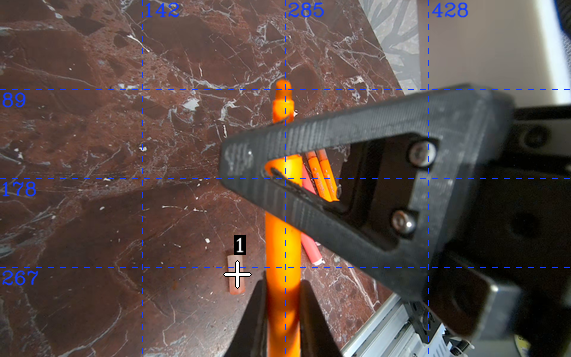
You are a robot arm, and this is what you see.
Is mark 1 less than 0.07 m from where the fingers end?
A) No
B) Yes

A) No

